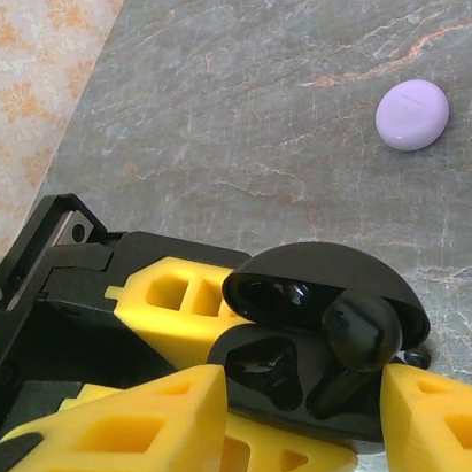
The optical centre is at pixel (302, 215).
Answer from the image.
Operator: I need the 3D location of the black earbud in the camera's coordinate frame (x right, y down, z forward). What is it in metres?
Robot: (0.011, 0.023, 0.085)
